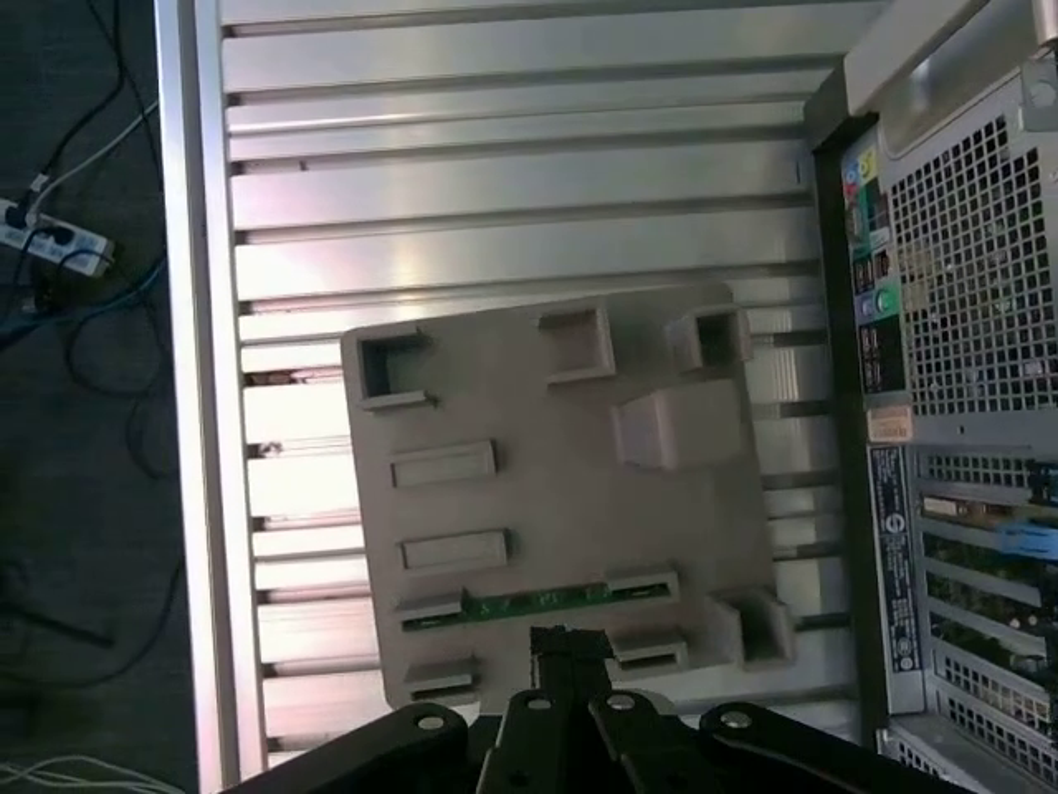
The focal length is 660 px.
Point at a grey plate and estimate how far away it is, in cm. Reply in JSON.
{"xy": [562, 498], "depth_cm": 35.2}
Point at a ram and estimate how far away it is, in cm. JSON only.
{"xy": [533, 604], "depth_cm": 34.4}
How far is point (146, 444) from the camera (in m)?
1.146
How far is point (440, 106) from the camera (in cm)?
36.6
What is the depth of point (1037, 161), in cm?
22.5
